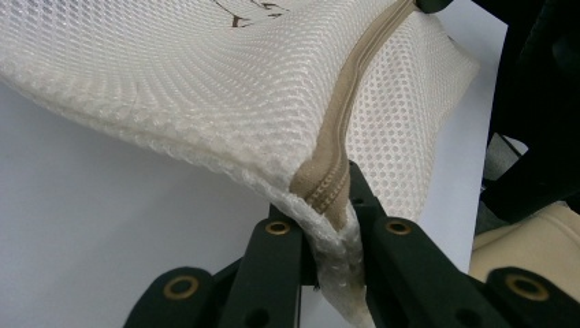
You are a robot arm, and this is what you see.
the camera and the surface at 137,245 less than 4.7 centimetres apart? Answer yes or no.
no
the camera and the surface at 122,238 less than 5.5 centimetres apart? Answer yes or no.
no
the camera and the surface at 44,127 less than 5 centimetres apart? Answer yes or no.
no
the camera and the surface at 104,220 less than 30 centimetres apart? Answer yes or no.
yes
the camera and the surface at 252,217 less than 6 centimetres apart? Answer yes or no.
no
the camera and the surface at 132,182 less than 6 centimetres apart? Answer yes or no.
no
